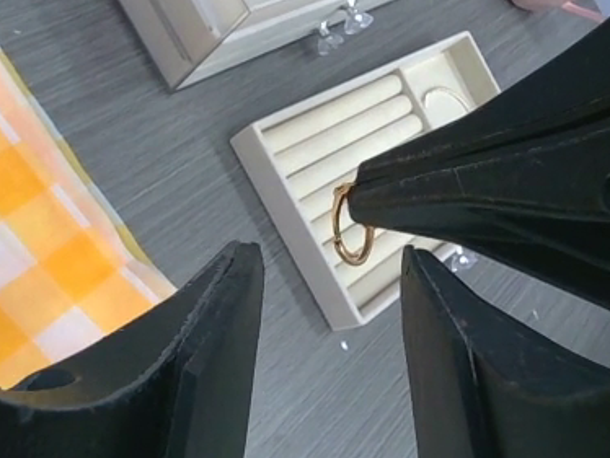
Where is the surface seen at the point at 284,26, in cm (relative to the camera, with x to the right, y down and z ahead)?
(-1.2, -11.6, 36.2)

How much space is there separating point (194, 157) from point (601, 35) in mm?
280

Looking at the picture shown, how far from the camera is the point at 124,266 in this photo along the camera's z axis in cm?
32.9

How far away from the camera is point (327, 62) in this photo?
0.440 metres

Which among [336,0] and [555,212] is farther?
[336,0]

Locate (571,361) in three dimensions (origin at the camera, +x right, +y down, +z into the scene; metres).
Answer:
(0.033, 0.017, 0.080)

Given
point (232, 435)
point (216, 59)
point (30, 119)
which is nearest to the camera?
point (232, 435)

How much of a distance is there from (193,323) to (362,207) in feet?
0.252

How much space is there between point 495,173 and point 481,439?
0.241ft

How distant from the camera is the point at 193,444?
81 millimetres

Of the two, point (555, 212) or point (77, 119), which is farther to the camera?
point (77, 119)

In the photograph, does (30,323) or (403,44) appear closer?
(30,323)

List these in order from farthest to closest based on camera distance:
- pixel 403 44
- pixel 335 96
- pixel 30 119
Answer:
pixel 403 44
pixel 335 96
pixel 30 119

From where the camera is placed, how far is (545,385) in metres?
0.068

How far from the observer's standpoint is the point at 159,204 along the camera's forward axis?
1.154 feet

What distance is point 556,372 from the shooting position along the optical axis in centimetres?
7.4

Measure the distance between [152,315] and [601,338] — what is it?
0.522 meters

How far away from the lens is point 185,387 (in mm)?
77

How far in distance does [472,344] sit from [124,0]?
0.327 metres

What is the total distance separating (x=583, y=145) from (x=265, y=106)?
307mm

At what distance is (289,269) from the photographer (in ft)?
1.270

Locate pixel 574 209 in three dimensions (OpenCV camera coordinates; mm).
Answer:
(49, -3, 113)

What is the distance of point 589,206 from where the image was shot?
11.0 centimetres
